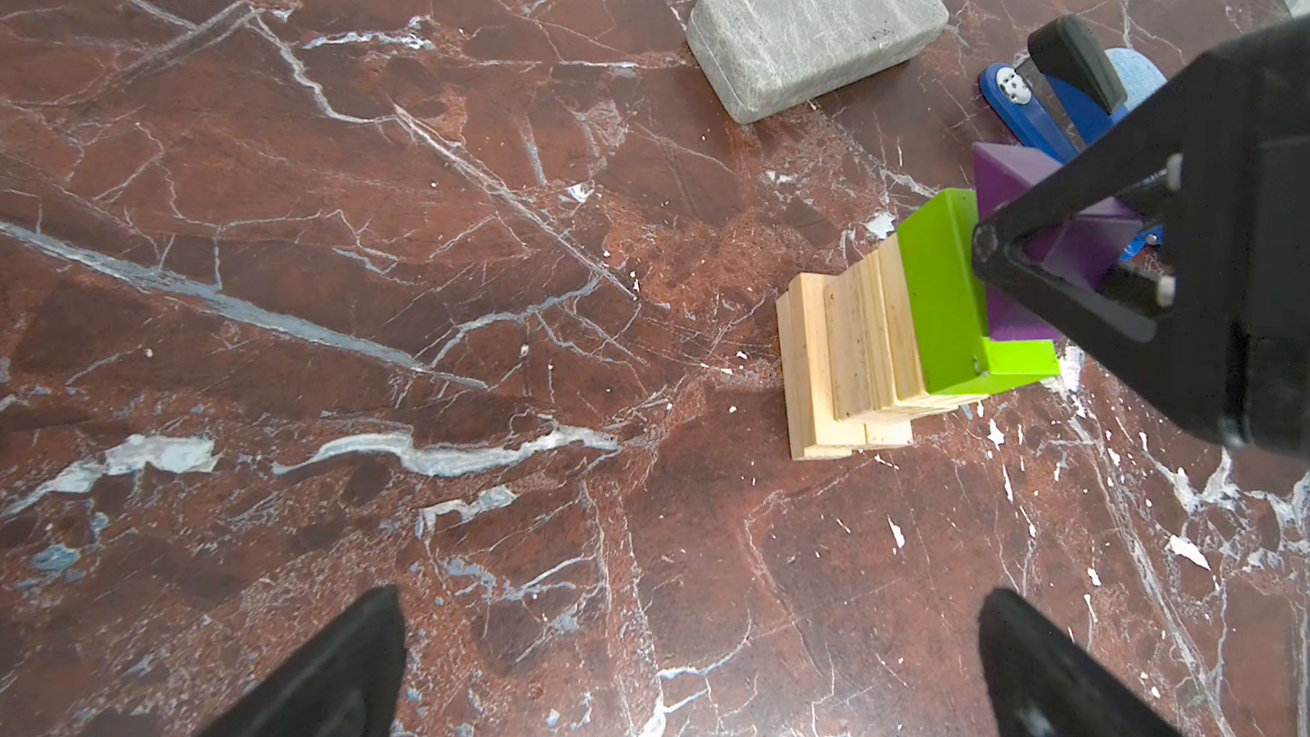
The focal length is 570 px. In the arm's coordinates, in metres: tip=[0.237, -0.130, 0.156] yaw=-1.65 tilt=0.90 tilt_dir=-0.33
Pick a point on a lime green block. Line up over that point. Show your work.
Lime green block: at (942, 287)
Going straight down, the gripper lands at: (578, 588)
Error right in the image ≈ 0.101 m
Error up in the image ≈ 0.089 m
Image right, in the arm's axes = (cos(yaw), sin(yaw)) = (cos(-1.65), sin(-1.65)) = (-0.079, -0.997)
Image up, in the arm's axes = (-sin(yaw), cos(yaw)) = (0.997, -0.079)
Move = error right · image right + error up · image up = 0.101 · (-0.079, -0.997) + 0.089 · (0.997, -0.079) = (0.081, -0.108) m
New position = tip + move = (0.237, -0.130) + (0.081, -0.108) = (0.318, -0.238) m
Length of the move = √(0.081² + (-0.108)²) = 0.135 m
Lined up before the move (within 0.02 m)? 0.135 ≥ 0.02, so no
